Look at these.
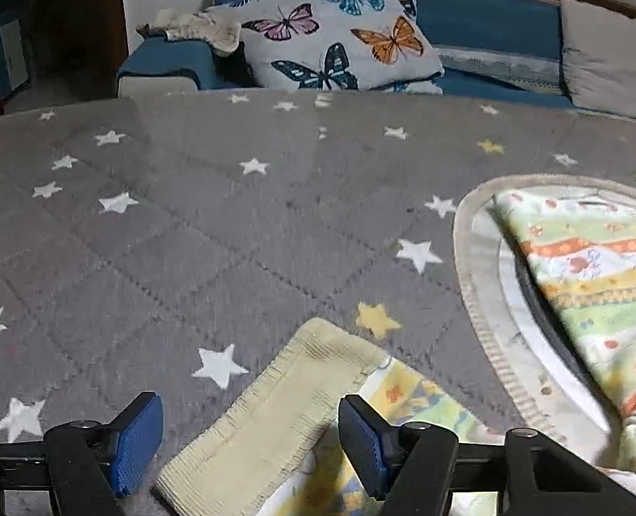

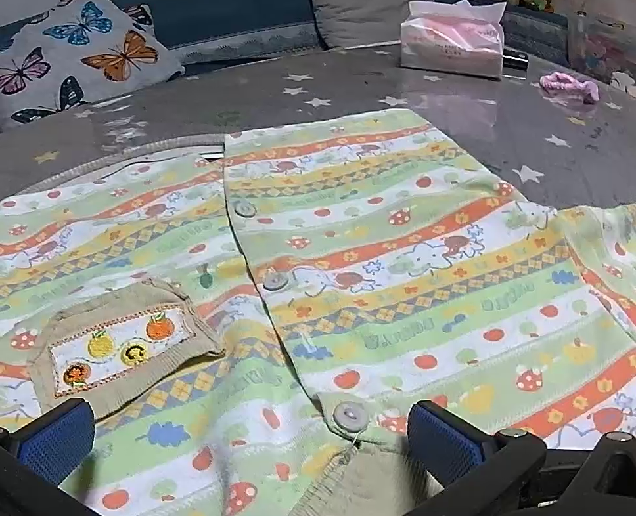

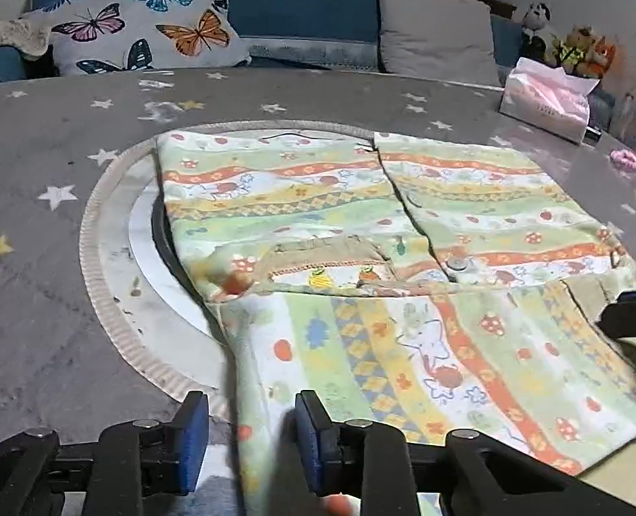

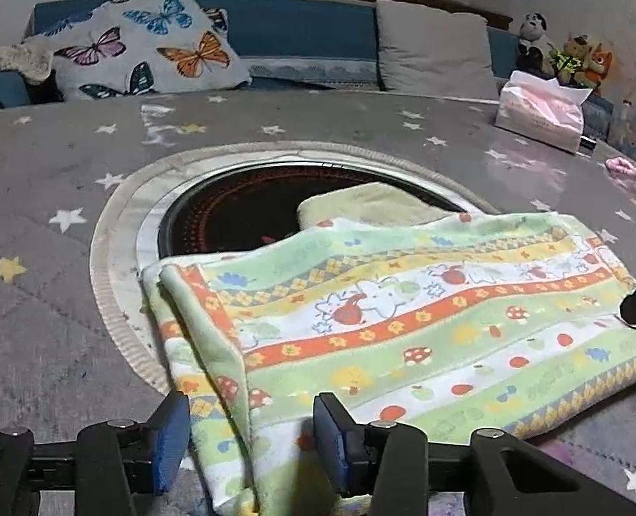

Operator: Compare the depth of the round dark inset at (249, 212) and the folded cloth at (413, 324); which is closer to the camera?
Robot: The folded cloth
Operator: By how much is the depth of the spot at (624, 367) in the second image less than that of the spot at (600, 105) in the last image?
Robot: 5.6 feet
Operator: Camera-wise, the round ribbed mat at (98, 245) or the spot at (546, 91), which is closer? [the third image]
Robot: The round ribbed mat at (98, 245)
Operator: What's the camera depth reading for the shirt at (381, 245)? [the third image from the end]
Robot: About 0.9 feet
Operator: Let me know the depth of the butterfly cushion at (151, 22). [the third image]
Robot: About 4.3 feet
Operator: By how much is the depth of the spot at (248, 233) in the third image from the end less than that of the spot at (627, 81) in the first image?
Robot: 4.5 feet
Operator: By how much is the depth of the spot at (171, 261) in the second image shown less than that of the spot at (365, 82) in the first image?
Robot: 3.7 feet
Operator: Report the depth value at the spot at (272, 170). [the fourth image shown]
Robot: About 1.3 feet
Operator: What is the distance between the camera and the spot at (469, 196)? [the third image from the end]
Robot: About 0.9 feet
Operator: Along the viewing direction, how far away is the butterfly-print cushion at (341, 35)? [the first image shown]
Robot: About 4.5 feet
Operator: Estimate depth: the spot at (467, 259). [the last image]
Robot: About 0.9 feet
